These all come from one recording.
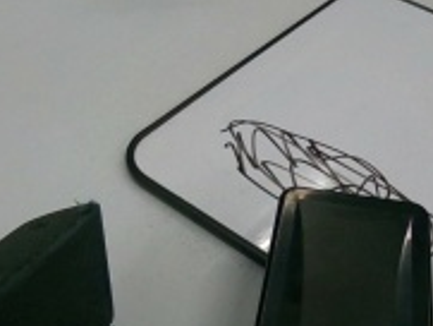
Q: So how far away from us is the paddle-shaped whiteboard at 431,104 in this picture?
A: about 24 cm
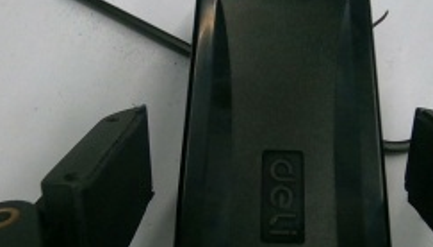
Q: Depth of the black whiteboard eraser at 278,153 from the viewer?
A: about 8 cm
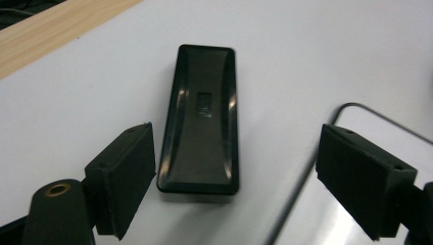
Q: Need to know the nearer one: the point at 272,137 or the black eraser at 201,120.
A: the black eraser at 201,120
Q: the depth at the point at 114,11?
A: about 25 cm
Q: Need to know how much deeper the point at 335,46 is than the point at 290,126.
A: about 6 cm
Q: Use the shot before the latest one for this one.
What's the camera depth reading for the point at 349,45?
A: about 9 cm
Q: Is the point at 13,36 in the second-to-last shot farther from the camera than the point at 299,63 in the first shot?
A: no
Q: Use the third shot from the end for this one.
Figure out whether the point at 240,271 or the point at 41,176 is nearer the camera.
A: the point at 240,271
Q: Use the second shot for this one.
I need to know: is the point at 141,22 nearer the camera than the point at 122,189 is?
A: no
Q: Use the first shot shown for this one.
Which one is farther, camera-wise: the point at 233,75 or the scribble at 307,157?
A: the point at 233,75
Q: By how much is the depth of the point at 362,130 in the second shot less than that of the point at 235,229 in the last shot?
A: 6 cm
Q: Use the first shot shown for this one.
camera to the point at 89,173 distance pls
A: about 22 cm
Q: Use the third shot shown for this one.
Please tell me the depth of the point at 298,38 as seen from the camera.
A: about 25 cm
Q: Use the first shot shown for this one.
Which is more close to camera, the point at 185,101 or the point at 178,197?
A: the point at 178,197
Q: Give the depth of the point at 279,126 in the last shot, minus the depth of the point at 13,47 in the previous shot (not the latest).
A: 4 cm
